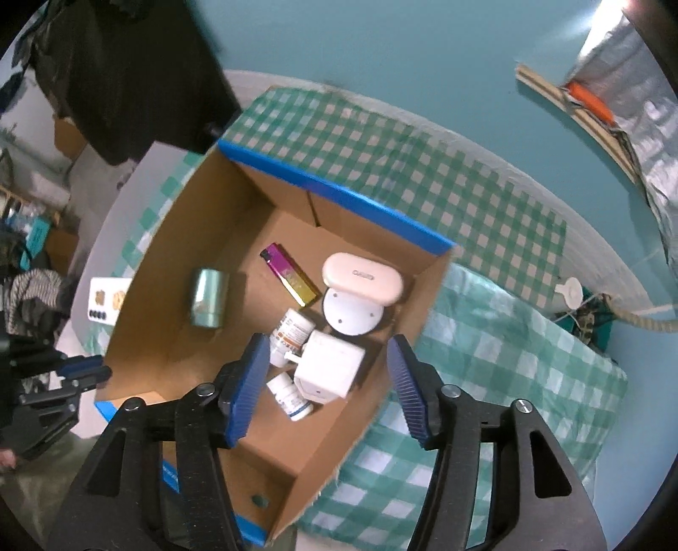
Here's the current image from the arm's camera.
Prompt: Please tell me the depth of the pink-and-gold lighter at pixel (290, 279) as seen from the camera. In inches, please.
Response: 10.9 in

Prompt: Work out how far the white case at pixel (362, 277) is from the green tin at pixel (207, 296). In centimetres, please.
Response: 16.1 cm

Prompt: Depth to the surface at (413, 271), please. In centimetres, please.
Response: 26.3 cm

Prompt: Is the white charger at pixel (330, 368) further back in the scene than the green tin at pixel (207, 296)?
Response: no

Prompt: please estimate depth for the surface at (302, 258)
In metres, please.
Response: 0.292 m

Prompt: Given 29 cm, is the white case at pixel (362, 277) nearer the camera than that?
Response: yes

